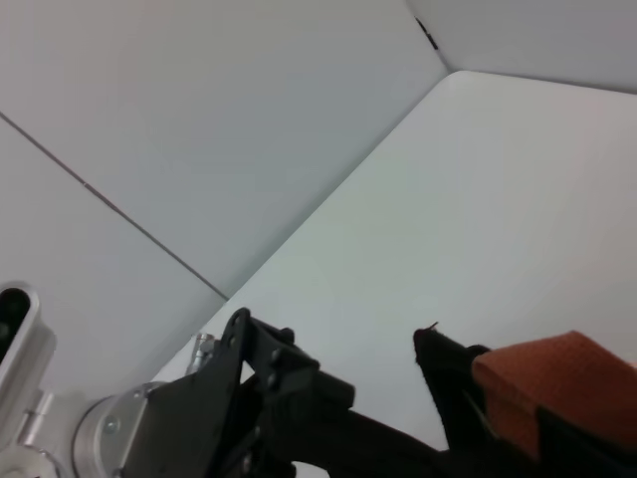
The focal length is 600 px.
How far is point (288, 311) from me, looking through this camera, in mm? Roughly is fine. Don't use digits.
six hundred sixty-five millimetres

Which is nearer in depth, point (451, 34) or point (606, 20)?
point (606, 20)

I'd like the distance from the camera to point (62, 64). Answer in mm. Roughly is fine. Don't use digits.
five hundred sixty-eight millimetres

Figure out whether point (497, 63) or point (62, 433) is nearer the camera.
point (62, 433)

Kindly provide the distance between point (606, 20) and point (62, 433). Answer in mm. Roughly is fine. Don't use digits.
five hundred two millimetres

